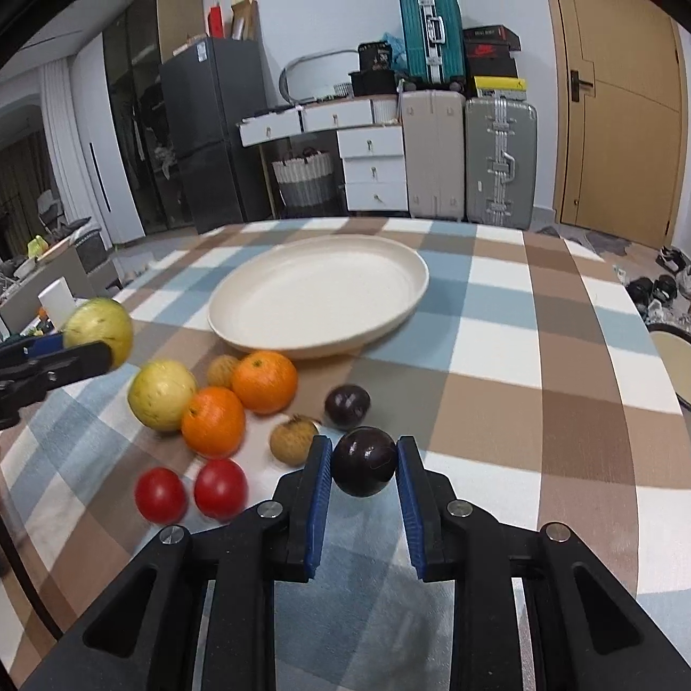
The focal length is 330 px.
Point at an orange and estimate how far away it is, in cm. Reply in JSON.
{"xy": [265, 378], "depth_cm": 19.8}
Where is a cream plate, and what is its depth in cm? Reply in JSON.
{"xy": [330, 294], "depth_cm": 31.5}
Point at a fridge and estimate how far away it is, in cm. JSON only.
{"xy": [206, 143], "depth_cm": 158.0}
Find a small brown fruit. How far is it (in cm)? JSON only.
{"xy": [292, 436], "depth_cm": 17.1}
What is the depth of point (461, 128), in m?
1.248
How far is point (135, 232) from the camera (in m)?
2.454
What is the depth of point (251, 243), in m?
0.474
